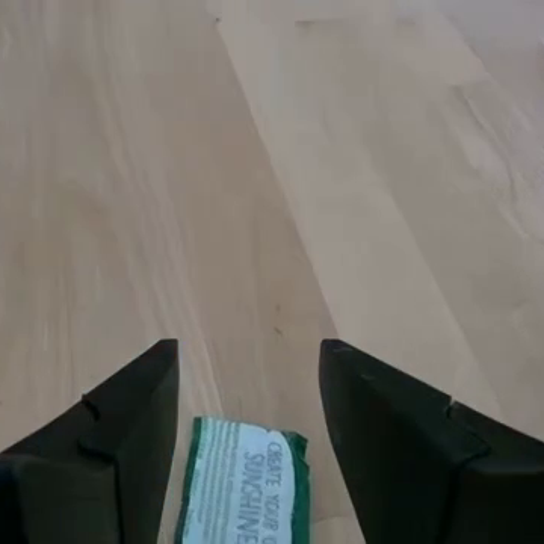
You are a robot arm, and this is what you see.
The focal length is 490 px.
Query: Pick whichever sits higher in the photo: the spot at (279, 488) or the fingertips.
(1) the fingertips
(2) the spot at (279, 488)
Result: (1)
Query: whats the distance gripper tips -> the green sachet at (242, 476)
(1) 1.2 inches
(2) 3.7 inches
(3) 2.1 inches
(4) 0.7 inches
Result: (3)
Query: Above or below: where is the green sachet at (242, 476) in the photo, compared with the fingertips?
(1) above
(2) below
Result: (2)
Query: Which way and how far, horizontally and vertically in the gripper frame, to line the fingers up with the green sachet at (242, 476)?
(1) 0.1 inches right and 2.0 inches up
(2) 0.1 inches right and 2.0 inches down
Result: (2)
